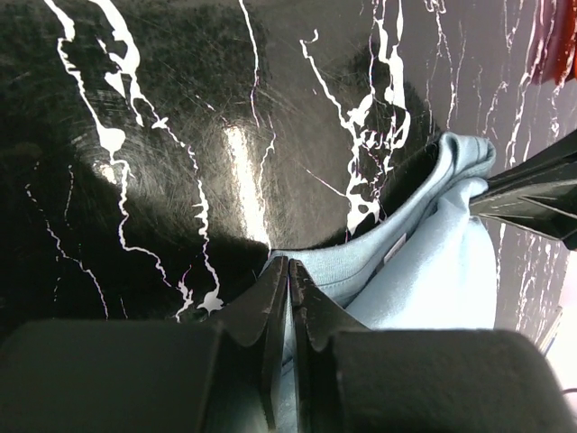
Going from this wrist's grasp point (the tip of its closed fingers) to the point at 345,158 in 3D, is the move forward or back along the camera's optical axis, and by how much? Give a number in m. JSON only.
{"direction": "forward", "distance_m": 0.019}

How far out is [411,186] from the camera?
21.4 cm

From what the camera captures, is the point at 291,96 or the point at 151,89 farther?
the point at 291,96

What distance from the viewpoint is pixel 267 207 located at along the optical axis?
0.14 m

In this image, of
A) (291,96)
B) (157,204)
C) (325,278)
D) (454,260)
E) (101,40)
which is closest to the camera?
(101,40)

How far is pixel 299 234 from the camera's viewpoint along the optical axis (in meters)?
0.16

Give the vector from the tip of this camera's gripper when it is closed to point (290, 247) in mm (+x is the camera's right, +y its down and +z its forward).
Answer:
(2, -7, 8)

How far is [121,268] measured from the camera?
110 mm

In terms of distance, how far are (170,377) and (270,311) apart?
0.06m

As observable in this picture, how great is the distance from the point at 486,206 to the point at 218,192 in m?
0.20

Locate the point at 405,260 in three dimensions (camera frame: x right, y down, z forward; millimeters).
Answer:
(62, 22, 190)

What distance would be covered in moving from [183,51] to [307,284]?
0.270 ft

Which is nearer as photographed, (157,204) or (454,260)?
(157,204)

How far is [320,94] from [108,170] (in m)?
0.09

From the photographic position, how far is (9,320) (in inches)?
3.67

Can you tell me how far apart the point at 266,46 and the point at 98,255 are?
90 millimetres

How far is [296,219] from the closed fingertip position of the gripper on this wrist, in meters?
0.02

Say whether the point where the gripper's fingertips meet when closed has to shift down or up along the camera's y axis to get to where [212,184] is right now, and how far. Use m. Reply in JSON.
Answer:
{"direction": "up", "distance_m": 0.032}

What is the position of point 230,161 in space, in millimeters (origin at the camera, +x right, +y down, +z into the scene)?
(-21, -21, 127)

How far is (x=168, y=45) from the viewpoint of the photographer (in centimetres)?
10.3

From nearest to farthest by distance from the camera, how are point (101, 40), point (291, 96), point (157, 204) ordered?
point (101, 40) < point (157, 204) < point (291, 96)

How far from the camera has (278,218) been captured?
0.487 feet

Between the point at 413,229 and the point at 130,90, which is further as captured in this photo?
the point at 413,229

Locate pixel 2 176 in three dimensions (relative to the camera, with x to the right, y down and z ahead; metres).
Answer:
(-0.070, -0.011, 0.085)

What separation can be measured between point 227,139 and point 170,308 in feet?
0.21

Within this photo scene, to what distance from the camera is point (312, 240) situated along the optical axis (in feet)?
0.55

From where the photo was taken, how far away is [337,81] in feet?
0.50
